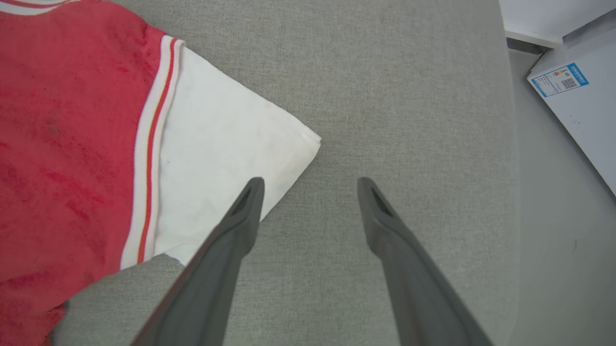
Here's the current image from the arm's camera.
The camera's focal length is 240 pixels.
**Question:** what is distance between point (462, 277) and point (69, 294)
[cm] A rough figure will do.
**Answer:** ~30 cm

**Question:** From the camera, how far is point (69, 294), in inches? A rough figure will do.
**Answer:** ~6 in

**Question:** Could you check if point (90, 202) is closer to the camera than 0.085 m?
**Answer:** No

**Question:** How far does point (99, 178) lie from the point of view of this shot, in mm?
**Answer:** ~156 mm

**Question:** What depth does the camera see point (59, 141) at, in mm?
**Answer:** ~151 mm

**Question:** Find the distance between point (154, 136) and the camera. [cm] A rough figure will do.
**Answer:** ~16 cm

